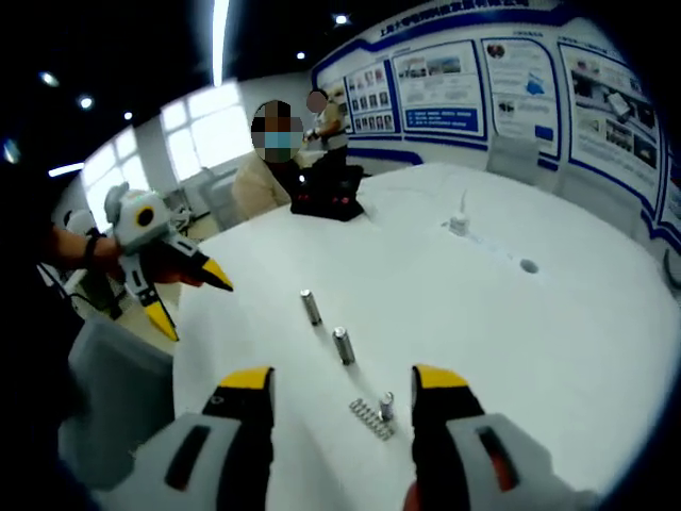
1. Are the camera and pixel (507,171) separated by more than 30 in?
yes
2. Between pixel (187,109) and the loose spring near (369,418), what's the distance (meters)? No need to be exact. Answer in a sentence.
The estimated distance from the loose spring near (369,418) to pixel (187,109) is 4.86 m.
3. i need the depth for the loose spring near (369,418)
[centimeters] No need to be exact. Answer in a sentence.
The depth of the loose spring near (369,418) is 18 cm.
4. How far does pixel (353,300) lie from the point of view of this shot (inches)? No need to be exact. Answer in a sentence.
From where the picture was taken, pixel (353,300) is about 13 in away.
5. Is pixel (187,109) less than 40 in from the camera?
no
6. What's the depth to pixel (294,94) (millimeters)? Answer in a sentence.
The camera sees pixel (294,94) at a depth of 3447 mm.
